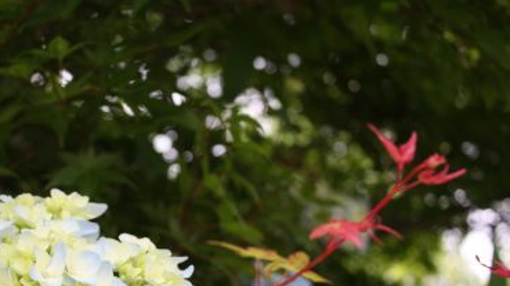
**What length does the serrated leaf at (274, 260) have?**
Approx. 5.4 centimeters

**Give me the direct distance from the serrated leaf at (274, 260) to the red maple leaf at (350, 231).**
Approx. 3.9 centimeters

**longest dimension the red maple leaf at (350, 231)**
Approx. 3.8 centimeters

